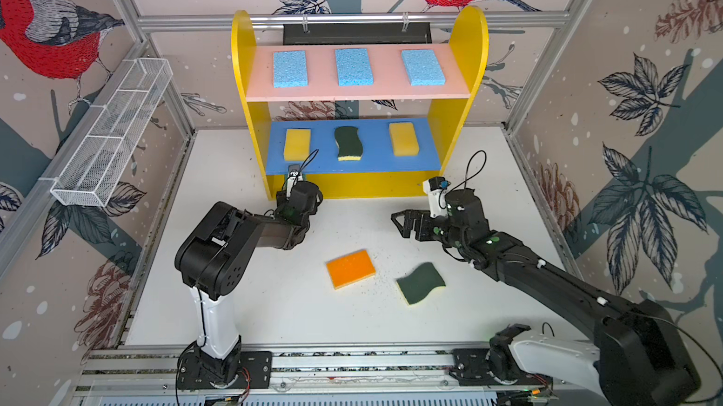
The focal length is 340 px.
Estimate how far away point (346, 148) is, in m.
0.955
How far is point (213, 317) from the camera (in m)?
0.560
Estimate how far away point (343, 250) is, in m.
0.926
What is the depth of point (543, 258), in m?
0.561
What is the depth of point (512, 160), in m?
1.145
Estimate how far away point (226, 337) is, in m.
0.621
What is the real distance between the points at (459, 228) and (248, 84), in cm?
54.2
